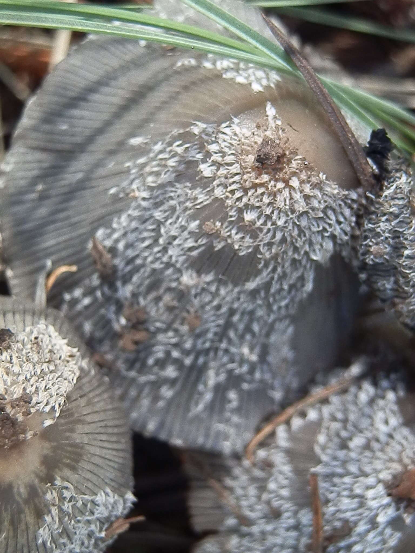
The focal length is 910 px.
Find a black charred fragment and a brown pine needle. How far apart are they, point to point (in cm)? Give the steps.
Black charred fragment: pixel (379, 151), depth ≈ 9.0 cm
Brown pine needle: pixel (330, 109), depth ≈ 8.8 cm
Difference across the image ≈ 0.6 cm
Depth difference = 9.0 − 8.8 = 0.2 cm
Distance = √(difference across the image² + depth difference²) = √(0.6² + 0.2²) = 0.6 cm
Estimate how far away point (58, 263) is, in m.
0.096
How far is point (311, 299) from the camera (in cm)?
9.6
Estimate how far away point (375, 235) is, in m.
0.091
